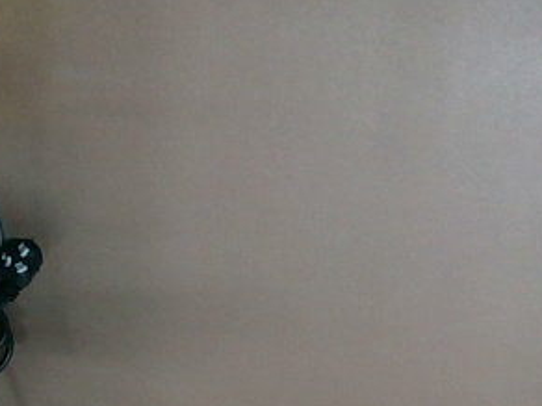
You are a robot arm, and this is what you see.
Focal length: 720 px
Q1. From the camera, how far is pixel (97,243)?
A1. approx. 62.7cm

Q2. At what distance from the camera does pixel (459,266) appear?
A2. approx. 60.3cm

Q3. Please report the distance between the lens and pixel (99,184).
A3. approx. 61.9cm

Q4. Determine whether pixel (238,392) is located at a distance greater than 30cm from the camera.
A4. yes

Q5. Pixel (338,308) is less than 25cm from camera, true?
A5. no

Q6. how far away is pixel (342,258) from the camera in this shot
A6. approx. 61.1cm

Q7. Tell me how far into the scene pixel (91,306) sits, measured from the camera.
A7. approx. 63.4cm

